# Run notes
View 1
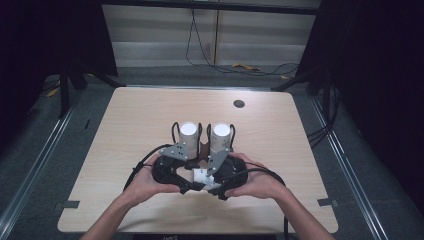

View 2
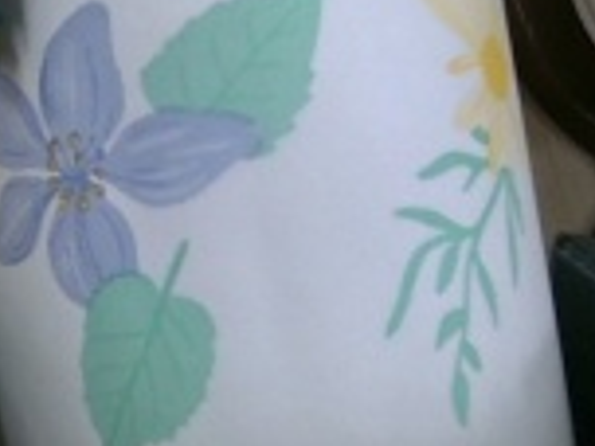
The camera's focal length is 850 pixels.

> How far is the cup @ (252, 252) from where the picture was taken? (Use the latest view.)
6.2 centimetres
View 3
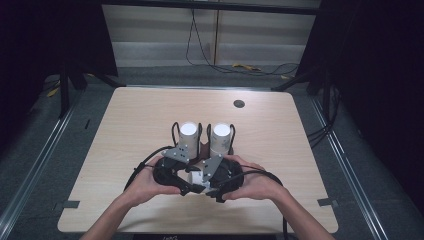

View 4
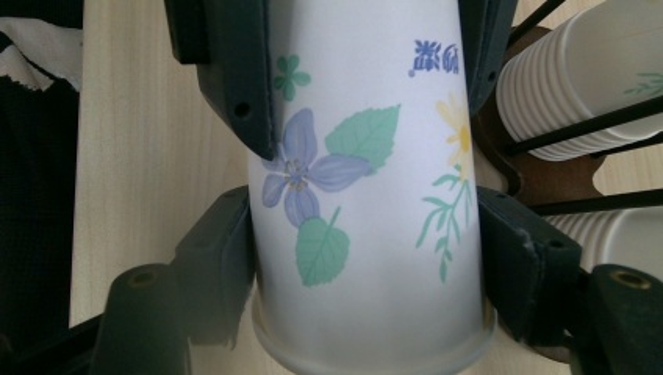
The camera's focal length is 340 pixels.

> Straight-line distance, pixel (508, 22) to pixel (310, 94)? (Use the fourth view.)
5.9 centimetres
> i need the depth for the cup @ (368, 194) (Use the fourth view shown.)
6.1 centimetres
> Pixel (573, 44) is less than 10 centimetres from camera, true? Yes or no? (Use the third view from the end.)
No
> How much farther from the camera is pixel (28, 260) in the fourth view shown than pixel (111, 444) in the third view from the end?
13.4 centimetres
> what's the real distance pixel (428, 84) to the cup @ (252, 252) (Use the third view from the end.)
1.9 centimetres
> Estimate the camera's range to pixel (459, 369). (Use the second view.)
6.6 centimetres
